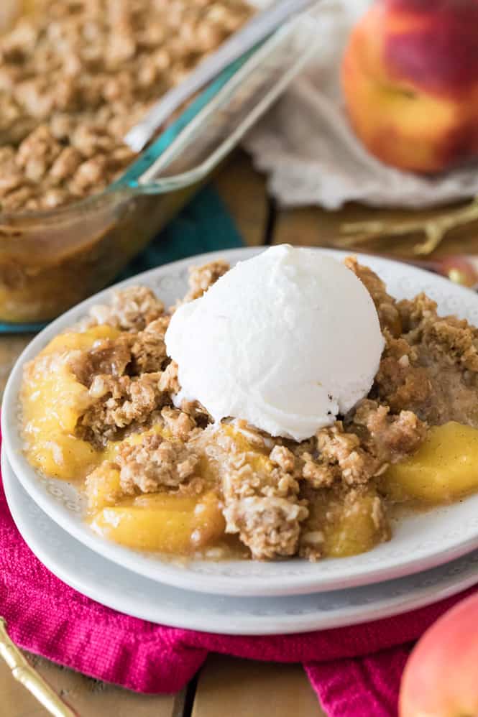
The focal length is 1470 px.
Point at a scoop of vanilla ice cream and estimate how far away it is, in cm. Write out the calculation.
Location: (279, 342)
Edge pixels: (174, 359), (379, 325)
Size in pixels = √((379 − 174)² + (359 − 325)²) = 208 px
Real size ≈ 6.2 cm
Distance from the camera = focal length × real size / size in pixels = 1470 × 6.2 / 208 = 43.8 cm
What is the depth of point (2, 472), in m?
0.468
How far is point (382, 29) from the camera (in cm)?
63.2
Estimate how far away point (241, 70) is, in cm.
62.8
